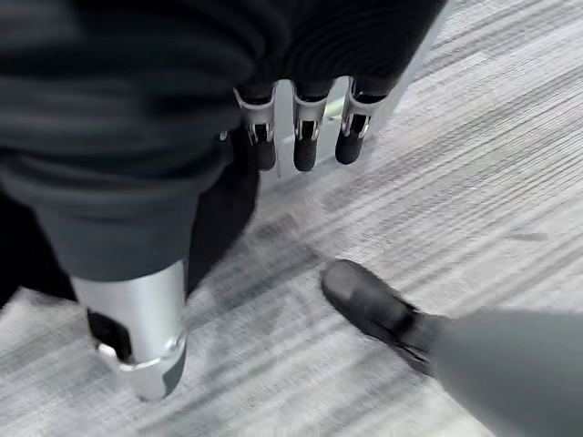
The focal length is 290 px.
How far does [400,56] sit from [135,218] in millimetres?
80

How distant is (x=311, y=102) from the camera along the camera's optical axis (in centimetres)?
13.8

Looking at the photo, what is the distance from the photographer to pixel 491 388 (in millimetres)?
134

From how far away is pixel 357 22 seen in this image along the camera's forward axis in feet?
0.21

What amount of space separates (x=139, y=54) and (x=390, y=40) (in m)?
0.06

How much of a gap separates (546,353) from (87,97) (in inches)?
6.83

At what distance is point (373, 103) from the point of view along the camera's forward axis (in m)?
0.13

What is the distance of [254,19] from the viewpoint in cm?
5.0

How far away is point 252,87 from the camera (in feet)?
0.38

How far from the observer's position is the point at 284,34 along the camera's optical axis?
6.1 cm

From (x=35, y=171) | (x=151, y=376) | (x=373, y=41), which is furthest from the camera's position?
(x=151, y=376)

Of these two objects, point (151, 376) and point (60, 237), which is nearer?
point (60, 237)

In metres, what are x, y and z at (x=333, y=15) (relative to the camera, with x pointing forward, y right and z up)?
(0.063, 0.012, 0.047)

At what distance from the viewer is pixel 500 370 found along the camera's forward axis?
131mm

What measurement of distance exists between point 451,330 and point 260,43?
7.19 inches

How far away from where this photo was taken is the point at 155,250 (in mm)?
68

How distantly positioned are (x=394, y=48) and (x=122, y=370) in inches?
5.24

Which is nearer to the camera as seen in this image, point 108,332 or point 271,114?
point 108,332

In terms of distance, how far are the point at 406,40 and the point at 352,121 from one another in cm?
7.2

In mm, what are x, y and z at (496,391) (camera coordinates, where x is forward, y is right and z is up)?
(132, 101, -74)

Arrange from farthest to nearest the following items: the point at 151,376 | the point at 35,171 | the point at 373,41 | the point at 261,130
1. the point at 261,130
2. the point at 151,376
3. the point at 373,41
4. the point at 35,171

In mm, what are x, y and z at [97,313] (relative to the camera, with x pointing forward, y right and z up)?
(85, -53, -24)

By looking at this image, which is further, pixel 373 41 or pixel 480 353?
pixel 480 353
